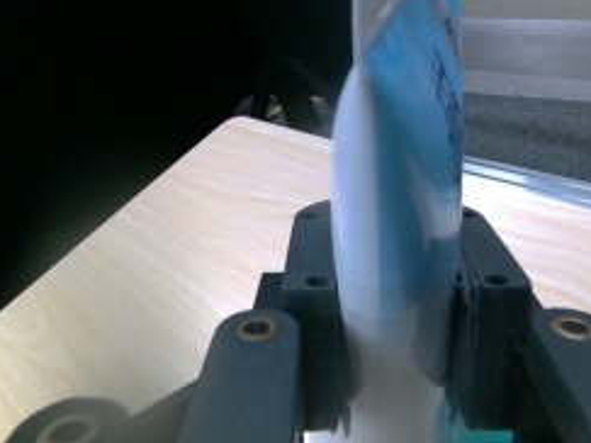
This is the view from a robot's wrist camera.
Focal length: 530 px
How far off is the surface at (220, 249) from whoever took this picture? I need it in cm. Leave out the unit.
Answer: 54.3
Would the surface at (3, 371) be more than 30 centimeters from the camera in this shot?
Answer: Yes
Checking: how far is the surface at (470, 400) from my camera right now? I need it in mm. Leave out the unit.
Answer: 82
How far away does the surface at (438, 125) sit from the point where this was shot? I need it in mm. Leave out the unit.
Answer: 70
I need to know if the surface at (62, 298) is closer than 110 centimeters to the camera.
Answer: Yes
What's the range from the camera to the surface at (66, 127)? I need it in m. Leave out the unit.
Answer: 1.169
